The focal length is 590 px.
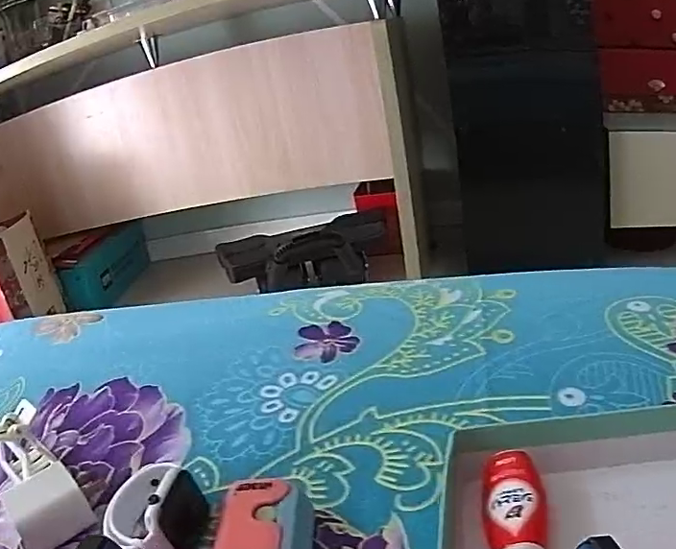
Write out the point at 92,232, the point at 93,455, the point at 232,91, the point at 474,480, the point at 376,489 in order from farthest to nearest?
the point at 92,232 > the point at 232,91 > the point at 93,455 > the point at 376,489 > the point at 474,480

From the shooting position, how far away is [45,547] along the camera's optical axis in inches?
9.82

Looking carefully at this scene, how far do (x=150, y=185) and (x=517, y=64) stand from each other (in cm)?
99.1

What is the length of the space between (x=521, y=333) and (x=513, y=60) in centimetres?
93.2

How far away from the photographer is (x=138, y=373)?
15.37 inches

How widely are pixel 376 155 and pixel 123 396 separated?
1.148m

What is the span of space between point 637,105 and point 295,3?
91.3 cm

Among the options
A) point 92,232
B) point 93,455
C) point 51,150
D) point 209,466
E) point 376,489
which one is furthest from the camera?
point 92,232

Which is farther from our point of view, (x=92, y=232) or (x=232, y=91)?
(x=92, y=232)

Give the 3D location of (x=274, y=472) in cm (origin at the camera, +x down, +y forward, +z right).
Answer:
(9.8, 28.1, -3.2)

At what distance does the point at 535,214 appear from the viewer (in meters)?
1.243

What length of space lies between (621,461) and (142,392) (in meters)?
0.293

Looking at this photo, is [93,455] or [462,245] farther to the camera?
[462,245]

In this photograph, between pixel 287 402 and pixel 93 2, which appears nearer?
pixel 287 402

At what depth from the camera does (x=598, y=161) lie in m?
1.166

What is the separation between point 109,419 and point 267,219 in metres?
1.418

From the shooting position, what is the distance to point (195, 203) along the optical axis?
5.134 ft

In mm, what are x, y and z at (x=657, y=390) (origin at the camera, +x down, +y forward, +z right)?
(56, 278, 171)

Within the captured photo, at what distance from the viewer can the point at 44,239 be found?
1.669m

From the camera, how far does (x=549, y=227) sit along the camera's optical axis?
1.246m

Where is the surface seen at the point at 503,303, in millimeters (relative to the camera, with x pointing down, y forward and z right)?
(17, 377, 109)

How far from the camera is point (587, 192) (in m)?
1.196

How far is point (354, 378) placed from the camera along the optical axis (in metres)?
0.335
